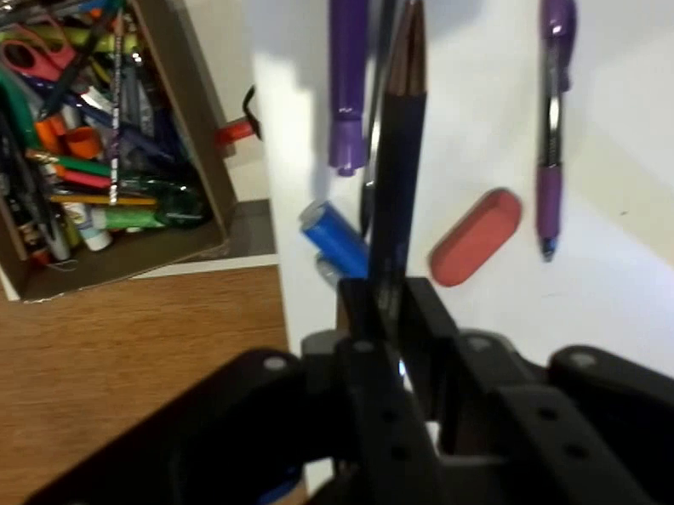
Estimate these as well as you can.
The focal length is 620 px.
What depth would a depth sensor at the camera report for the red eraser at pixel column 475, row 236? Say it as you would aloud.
Thirty-three centimetres
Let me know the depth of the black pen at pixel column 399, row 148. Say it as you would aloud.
Fifteen centimetres
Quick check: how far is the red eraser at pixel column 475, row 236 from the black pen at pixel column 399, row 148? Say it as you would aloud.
Eighteen centimetres
